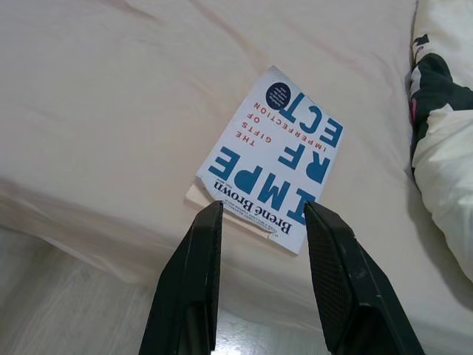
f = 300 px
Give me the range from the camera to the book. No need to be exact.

From the viewpoint of this photo, the book is 37 cm away.

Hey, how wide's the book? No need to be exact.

The book measures 14 cm across.

